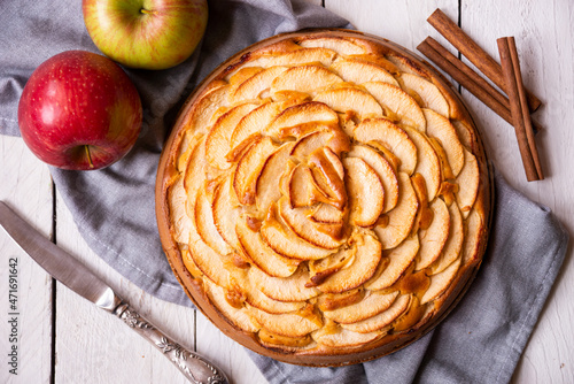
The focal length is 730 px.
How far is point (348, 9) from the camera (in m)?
0.526
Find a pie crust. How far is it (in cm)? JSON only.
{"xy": [324, 198], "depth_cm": 44.5}
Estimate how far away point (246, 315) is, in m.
0.466
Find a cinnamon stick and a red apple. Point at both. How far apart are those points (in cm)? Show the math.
Cinnamon stick: pixel (519, 107), depth ≈ 50.3 cm
Red apple: pixel (79, 112), depth ≈ 45.8 cm
Difference in the image plane ≈ 29.2 cm
Depth difference = 50.3 − 45.8 = 4.5 cm
Total distance = √(difference in the image plane² + depth difference²) = √(29.2² + 4.5²) = 29.5 cm
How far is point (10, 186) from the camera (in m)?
0.533
